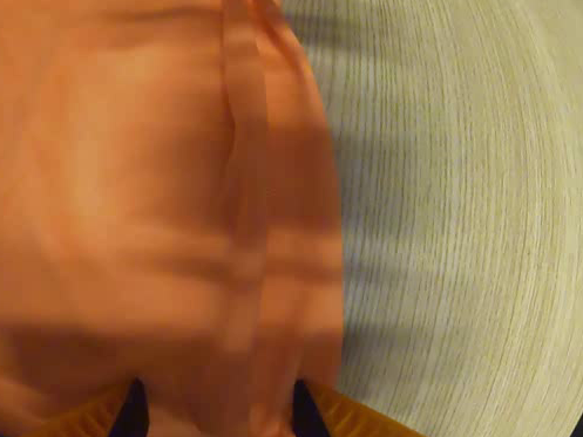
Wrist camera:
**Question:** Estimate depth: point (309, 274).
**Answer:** 133 millimetres

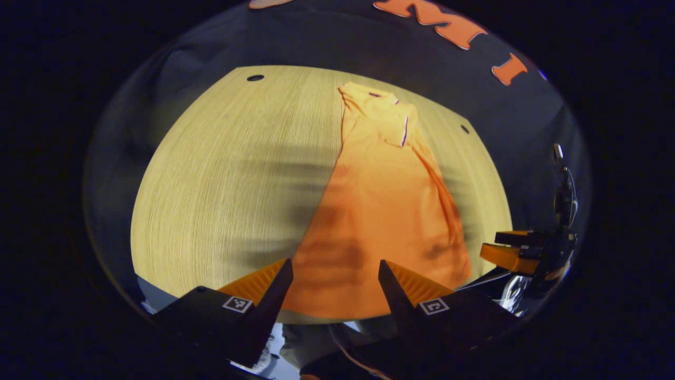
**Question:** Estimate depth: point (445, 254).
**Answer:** 272 millimetres

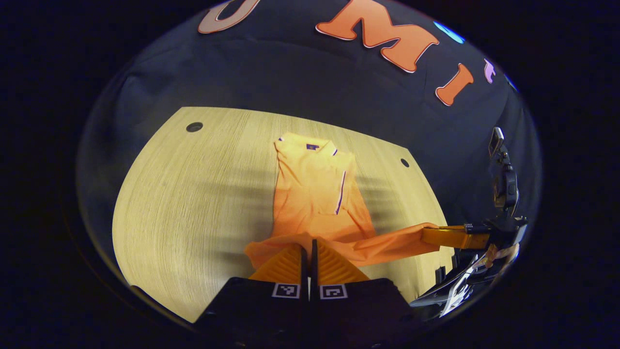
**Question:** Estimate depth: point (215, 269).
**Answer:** 166 millimetres

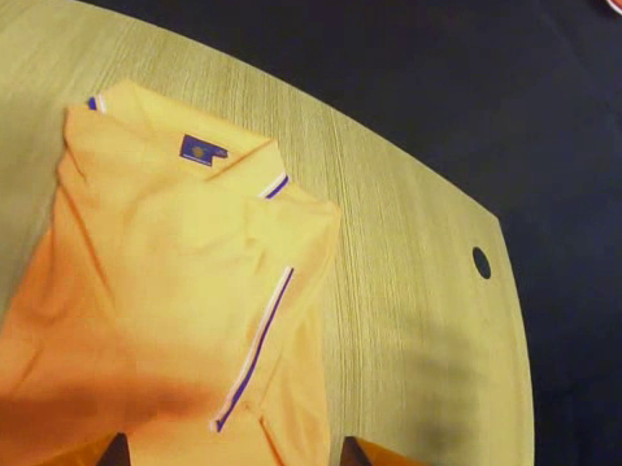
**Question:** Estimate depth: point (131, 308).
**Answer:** 235 millimetres

